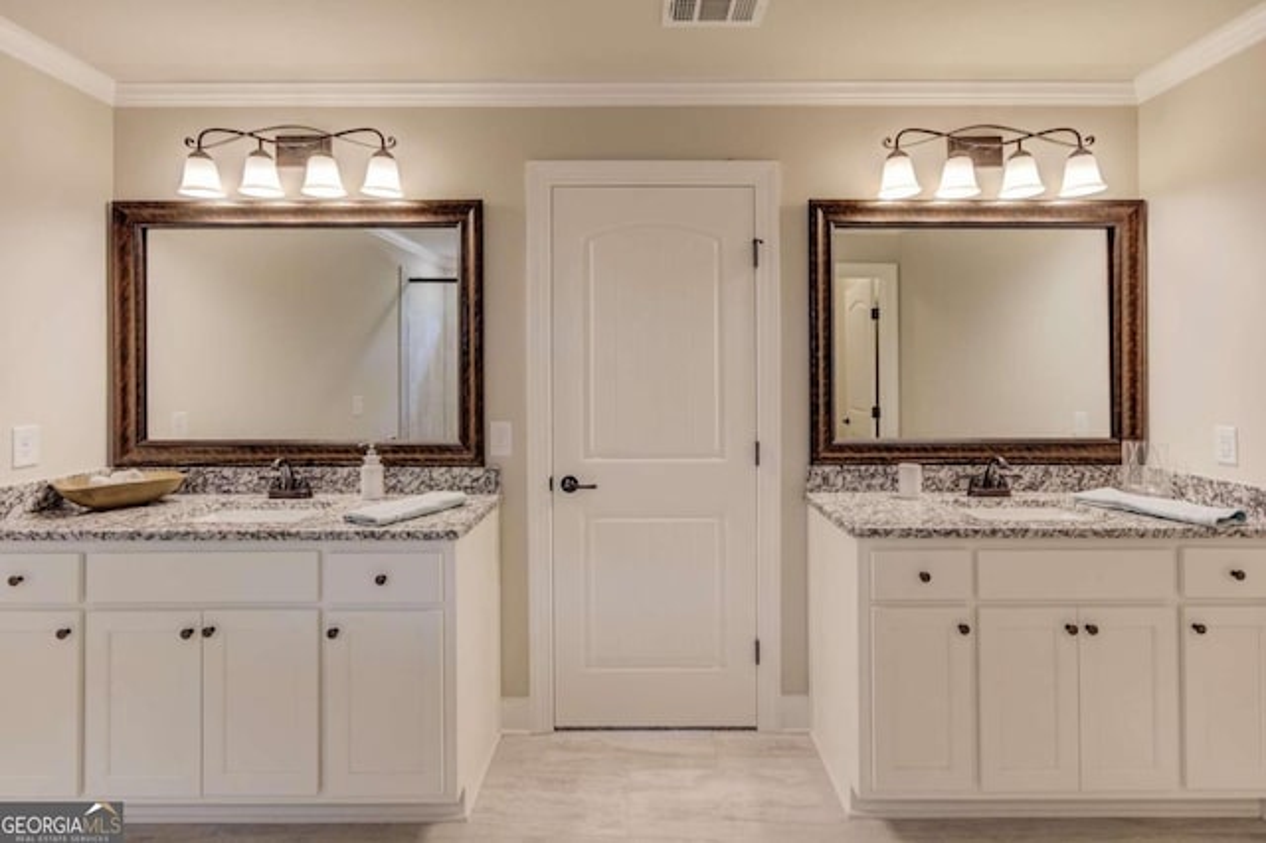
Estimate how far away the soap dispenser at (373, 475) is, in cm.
284.6
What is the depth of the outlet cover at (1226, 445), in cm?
264.3
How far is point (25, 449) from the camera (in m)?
2.631
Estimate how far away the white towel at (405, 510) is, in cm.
252.5
